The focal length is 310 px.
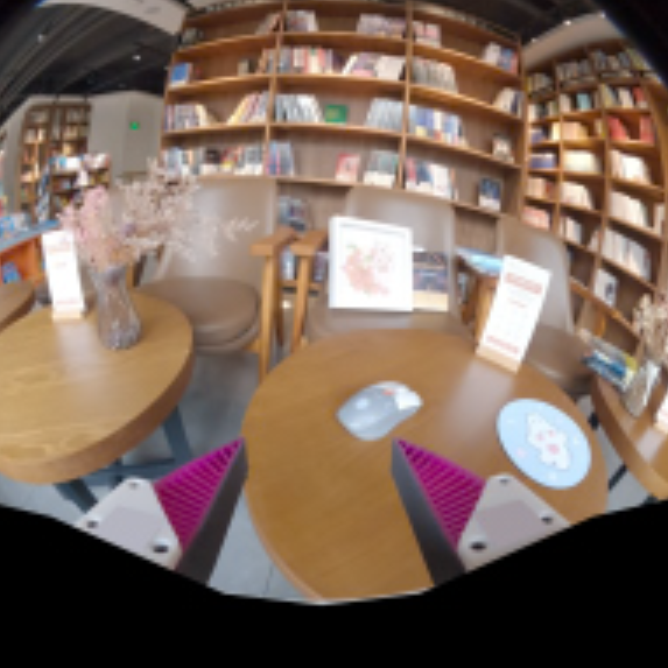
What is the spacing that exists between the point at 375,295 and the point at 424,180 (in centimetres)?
121.3

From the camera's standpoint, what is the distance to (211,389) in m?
1.235

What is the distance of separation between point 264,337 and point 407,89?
5.737 feet

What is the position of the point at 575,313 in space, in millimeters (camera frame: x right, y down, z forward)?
(2373, -187, 2280)

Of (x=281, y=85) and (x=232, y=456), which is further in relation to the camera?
(x=281, y=85)

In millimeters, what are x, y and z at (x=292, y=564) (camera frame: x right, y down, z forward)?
(-35, 210, 216)

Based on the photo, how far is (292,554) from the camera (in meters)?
0.226

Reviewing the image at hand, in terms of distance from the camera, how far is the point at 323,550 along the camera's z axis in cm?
23.4

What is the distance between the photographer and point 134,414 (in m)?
0.334

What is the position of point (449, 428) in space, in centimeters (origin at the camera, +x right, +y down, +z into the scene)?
(16.6, 13.5, 40.2)

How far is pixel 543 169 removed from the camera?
234.9cm

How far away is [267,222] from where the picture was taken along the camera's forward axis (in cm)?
109.0

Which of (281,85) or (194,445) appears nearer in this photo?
(194,445)

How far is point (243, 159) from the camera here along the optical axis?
1.749 metres

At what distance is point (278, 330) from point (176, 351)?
0.970m

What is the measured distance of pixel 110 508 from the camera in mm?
68

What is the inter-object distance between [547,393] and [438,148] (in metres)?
1.889

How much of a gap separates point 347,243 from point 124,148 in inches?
232.57

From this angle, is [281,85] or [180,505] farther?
[281,85]

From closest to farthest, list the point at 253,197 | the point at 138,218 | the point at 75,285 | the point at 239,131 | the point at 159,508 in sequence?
the point at 159,508, the point at 138,218, the point at 75,285, the point at 253,197, the point at 239,131

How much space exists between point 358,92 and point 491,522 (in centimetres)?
234.9

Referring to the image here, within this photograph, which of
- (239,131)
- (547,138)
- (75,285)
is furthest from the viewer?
(547,138)

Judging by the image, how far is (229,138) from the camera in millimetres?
1830
